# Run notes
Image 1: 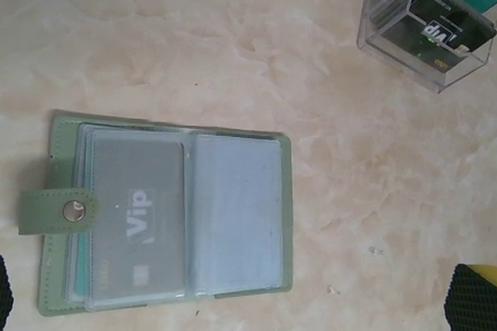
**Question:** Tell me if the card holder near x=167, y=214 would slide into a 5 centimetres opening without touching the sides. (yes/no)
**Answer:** no

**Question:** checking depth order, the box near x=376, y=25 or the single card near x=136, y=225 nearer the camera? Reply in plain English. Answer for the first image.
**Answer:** The single card is nearer the lens.

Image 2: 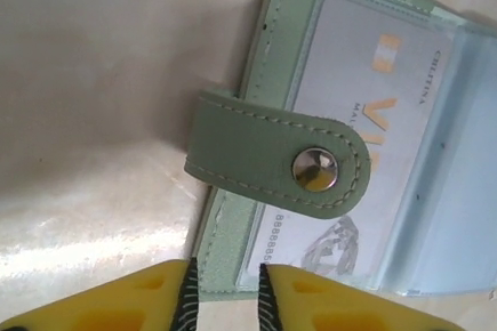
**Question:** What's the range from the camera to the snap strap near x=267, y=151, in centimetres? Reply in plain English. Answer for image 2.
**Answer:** Estimated at 10.4 centimetres.

